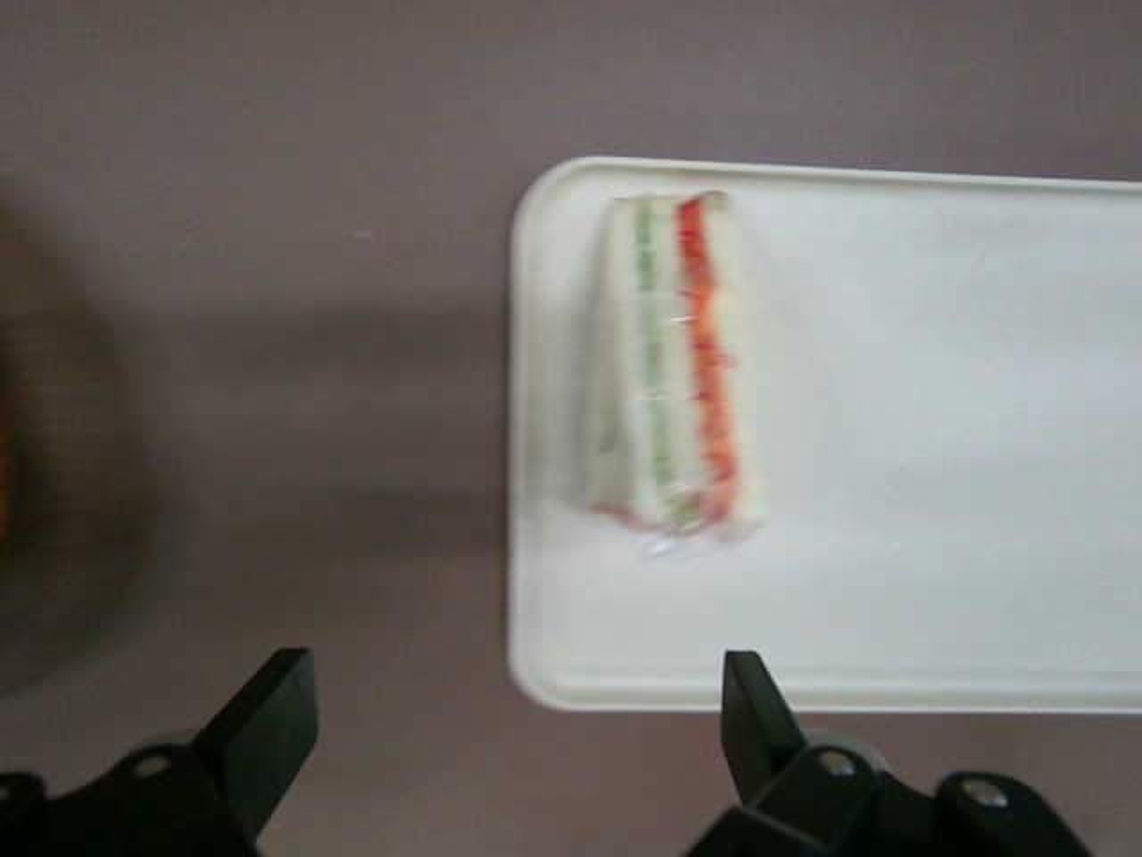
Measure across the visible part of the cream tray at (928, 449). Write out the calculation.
Actual size ≈ 27.3 cm
Edges: (824, 710), (826, 167)
Size in pixels = √((826 - 824)² + (710 - 167)²) = 543 px
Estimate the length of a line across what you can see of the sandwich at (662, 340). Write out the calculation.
Actual size ≈ 14.0 cm
Edges: (654, 195), (674, 535)
Size in pixels = √((674 - 654)² + (535 - 195)²) = 341 px
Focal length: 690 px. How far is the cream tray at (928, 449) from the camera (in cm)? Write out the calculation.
Depth = focal length · actual size / size in pixels = 690 · 27.3 / 543 = 34.7 cm
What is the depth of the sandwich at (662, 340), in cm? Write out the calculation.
Depth = focal length · actual size / size in pixels = 690 · 14.0 / 341 = 28.3 cm
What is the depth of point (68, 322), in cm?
30.3
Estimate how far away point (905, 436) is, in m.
0.334
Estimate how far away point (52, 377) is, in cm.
30.9
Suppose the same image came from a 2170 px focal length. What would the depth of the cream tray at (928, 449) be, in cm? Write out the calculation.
Depth = focal length · actual size / size in pixels = 2170 · 27.3 / 543 = 109.1 cm
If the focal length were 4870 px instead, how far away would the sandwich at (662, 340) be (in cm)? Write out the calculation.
Depth = focal length · actual size / size in pixels = 4870 · 14.0 / 341 = 199.9 cm
